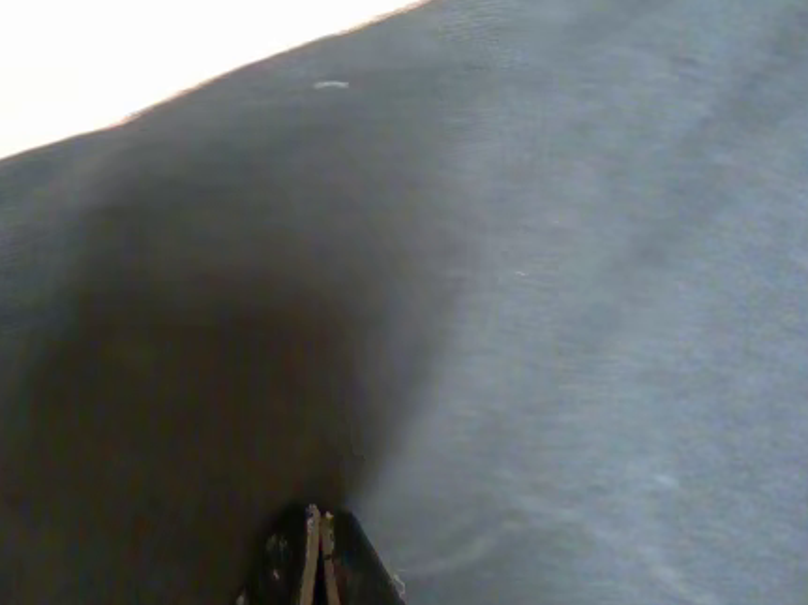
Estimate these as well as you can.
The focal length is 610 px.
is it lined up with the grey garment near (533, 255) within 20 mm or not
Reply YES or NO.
NO
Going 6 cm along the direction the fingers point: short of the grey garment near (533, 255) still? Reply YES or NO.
NO
